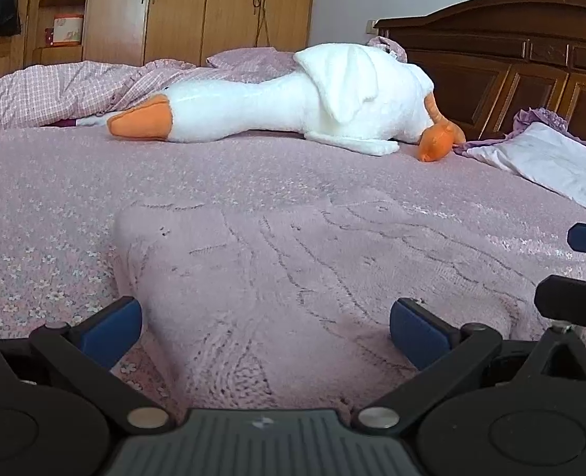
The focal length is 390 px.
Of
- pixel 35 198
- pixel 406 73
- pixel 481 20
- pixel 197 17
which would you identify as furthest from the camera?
pixel 197 17

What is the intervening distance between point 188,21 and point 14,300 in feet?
8.80

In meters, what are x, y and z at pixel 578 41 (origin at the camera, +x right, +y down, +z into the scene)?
(1.010, -0.655, 0.972)

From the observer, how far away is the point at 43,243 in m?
0.27

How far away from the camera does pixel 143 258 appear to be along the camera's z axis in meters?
0.20

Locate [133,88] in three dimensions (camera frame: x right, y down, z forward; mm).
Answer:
(-382, -360, 848)

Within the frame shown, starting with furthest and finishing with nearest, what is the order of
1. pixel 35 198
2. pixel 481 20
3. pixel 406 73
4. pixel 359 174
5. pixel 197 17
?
pixel 197 17 > pixel 481 20 > pixel 406 73 > pixel 359 174 > pixel 35 198

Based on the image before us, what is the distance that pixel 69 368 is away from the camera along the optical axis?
7.2 centimetres

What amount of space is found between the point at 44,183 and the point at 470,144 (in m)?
1.02

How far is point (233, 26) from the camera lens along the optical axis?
8.184 feet

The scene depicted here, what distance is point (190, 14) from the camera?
2328 mm

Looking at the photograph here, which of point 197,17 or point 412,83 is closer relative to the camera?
point 412,83

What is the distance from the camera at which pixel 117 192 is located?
399 millimetres

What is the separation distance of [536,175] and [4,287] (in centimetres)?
96.4

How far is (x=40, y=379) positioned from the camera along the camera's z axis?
0.08 meters

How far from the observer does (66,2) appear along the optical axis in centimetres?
222.6

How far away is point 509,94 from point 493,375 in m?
1.44

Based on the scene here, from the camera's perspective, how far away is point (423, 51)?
1.63 metres

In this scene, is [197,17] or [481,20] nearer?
[481,20]

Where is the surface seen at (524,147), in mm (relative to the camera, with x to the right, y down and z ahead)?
(623, -231, 905)

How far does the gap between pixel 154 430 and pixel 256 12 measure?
117.13 inches

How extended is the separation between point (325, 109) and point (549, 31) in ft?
3.35

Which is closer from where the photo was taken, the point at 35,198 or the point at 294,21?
the point at 35,198
